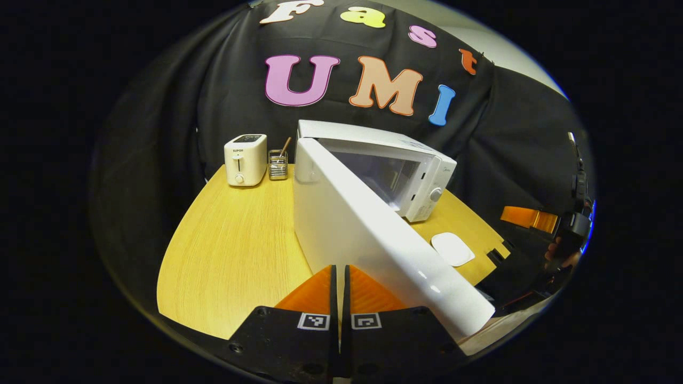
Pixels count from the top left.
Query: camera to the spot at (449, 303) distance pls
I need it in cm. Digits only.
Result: 7
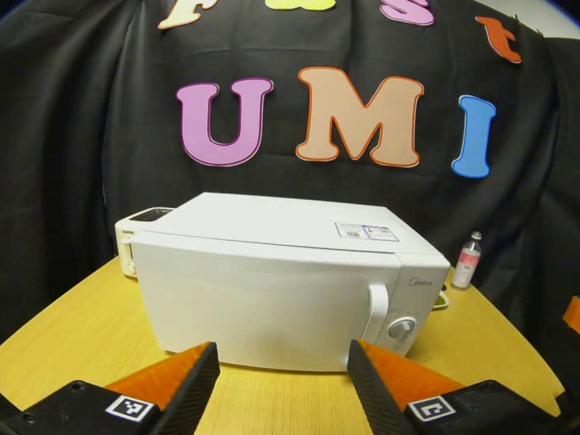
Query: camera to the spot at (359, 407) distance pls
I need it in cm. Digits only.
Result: 27
